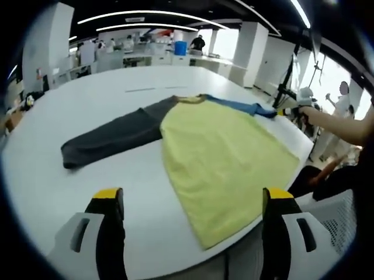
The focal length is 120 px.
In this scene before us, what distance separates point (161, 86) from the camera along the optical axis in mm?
516

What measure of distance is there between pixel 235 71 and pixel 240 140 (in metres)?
4.48

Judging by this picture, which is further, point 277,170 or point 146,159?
point 277,170

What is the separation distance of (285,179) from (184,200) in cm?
24.5

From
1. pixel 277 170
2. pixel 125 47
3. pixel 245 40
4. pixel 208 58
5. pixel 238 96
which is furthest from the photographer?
pixel 125 47

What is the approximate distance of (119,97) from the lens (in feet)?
1.29

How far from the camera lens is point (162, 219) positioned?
144 millimetres

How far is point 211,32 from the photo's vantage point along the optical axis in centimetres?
437.9

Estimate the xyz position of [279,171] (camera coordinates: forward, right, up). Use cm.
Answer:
(24.0, 21.4, -8.3)

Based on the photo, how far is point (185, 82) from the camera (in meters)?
0.61

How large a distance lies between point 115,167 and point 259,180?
0.28 m

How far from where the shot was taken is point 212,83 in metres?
0.68

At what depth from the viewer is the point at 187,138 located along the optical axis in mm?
276

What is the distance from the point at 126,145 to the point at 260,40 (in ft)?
16.60

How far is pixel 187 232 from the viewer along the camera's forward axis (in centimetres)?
13.4

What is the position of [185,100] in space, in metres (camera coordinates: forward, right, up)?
(0.421, -0.022, 0.127)

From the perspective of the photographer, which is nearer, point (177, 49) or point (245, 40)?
point (177, 49)
